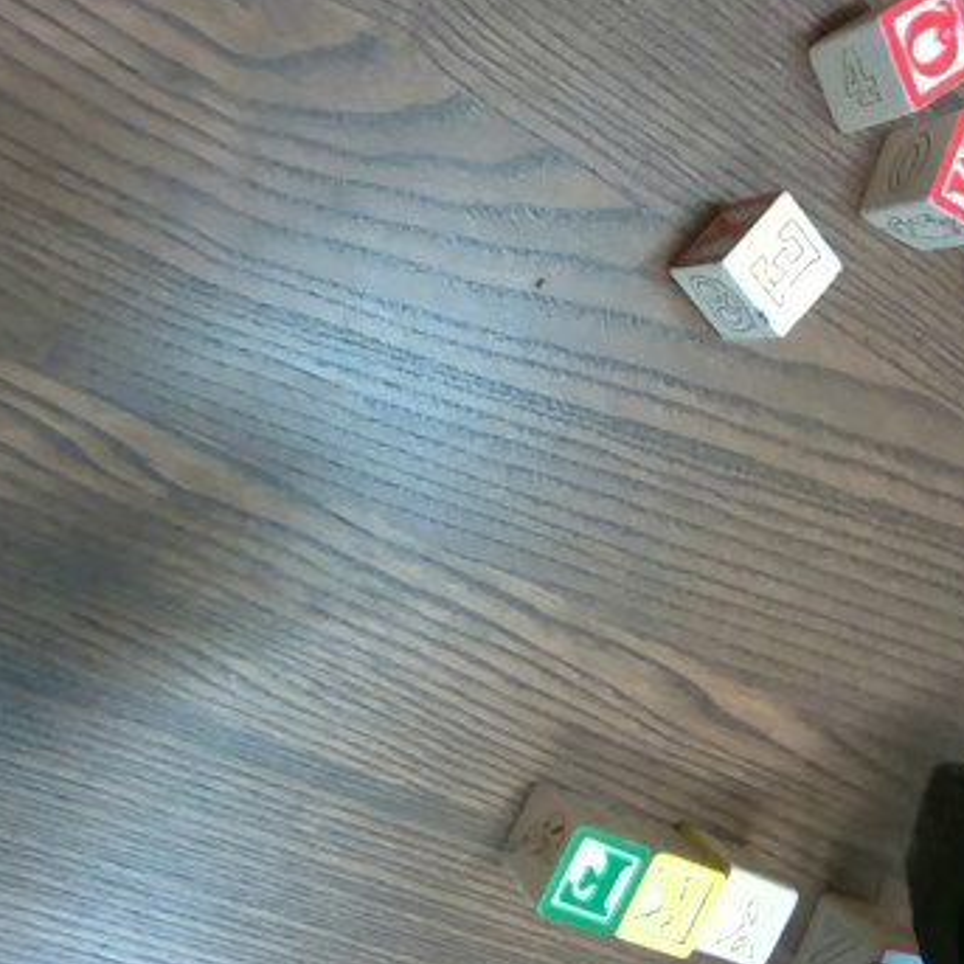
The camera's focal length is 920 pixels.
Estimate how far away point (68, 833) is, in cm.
25.5
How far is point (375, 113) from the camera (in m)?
0.251
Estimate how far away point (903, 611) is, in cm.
33.0
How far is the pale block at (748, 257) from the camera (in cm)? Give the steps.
Physical size ≈ 3.8 cm
Edges: (714, 223), (803, 313)
Size in pixels = sqrt((803 - 714)^2 + (313 - 223)^2) = 127 px
Distance = focal length * physical size / size in pixels = 920 * 3.8 / 127 = 27.5 cm
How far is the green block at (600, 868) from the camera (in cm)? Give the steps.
Physical size ≈ 3.0 cm
Edges: (574, 925), (616, 837)
Size in pixels = sqrt((616 - 574)^2 + (925 - 837)^2) = 98 px
Distance = focal length * physical size / size in pixels = 920 * 3.0 / 98 = 28.2 cm
